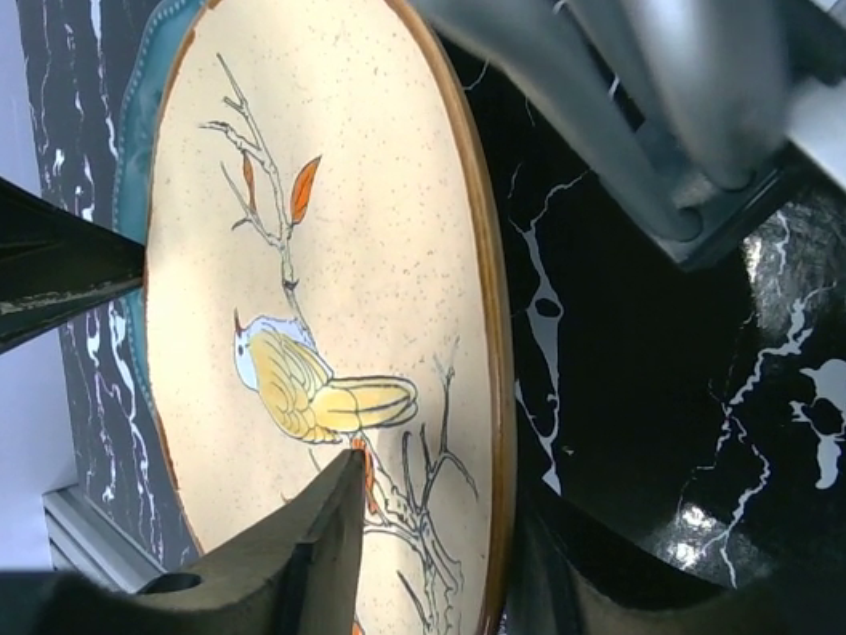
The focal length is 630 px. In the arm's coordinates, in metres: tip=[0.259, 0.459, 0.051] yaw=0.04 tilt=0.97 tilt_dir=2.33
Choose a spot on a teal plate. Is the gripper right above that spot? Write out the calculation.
Teal plate: at (167, 26)
Going straight down, the gripper lands at: (428, 467)
Gap right in the image ≈ -0.127 m
Gap up in the image ≈ 0.128 m
Image right, in the arm's axes = (cos(yaw), sin(yaw)) = (cos(0.04), sin(0.04)) = (0.999, 0.040)
Image up, in the arm's axes = (-sin(yaw), cos(yaw)) = (-0.040, 0.999)
Move = gap right × image right + gap up × image up = -0.127 × (0.999, 0.040) + 0.128 × (-0.040, 0.999) = (-0.132, 0.123) m
Target = tip + move = (0.259, 0.459) + (-0.132, 0.123) = (0.127, 0.582) m
Distance to move = √((-0.132)² + 0.123²) = 0.180 m
Lined up (within 0.02 m)? 0.180 ≥ 0.02, so no
